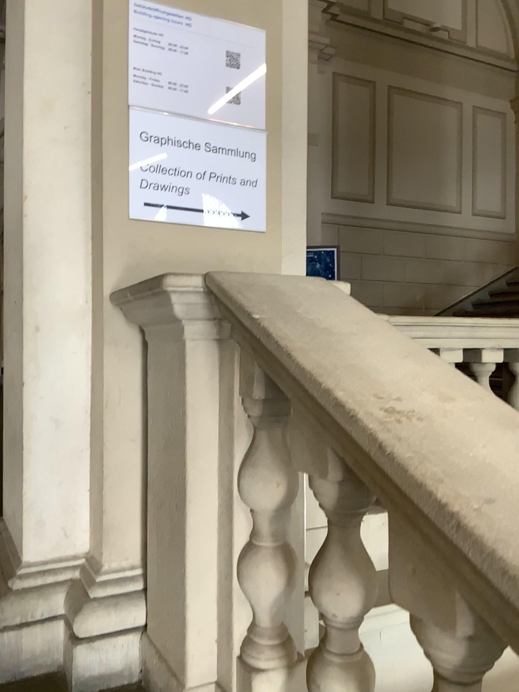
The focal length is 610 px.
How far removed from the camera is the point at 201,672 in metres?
1.35

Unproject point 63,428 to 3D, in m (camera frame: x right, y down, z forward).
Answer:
(-0.56, 0.23, 1.74)

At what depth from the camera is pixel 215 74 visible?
1.79 metres

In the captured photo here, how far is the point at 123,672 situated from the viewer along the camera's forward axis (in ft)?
5.19

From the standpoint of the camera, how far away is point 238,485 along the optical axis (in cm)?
128

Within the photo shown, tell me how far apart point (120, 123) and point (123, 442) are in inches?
34.0

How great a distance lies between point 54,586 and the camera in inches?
65.1

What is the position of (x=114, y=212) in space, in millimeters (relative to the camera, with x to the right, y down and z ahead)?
(-393, -364, 1669)

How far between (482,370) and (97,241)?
1814 mm

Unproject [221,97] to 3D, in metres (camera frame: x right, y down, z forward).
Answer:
(-0.11, -0.73, 1.80)

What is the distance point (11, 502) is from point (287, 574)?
0.80 m

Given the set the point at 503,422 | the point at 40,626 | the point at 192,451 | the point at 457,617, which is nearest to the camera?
the point at 457,617

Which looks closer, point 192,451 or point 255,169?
point 192,451

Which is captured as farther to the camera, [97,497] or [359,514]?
[97,497]

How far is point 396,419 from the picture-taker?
2.59ft

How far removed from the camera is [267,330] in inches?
39.7

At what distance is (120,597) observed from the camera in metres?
1.60

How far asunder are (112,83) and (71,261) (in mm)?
499

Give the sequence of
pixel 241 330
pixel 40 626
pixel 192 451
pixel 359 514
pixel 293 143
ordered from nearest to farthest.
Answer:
pixel 359 514
pixel 241 330
pixel 192 451
pixel 40 626
pixel 293 143

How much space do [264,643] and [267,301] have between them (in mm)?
704

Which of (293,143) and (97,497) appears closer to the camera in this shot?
(97,497)

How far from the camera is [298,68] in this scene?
2.08 meters

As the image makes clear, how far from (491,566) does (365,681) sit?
0.56 meters
